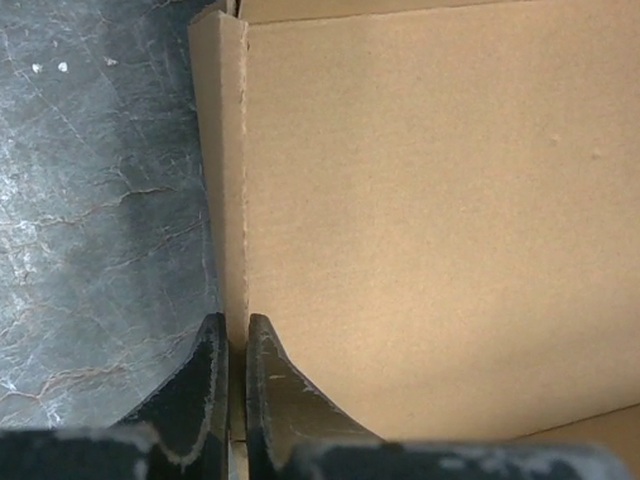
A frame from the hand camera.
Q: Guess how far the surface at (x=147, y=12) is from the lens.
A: It's 15.5cm away.
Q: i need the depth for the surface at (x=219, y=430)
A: 7.8cm.
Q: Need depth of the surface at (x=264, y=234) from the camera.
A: 17.9cm.
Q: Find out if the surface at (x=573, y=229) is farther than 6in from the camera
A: yes
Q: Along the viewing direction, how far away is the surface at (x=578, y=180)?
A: 21.9cm from the camera.
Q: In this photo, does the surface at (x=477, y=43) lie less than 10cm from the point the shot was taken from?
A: no
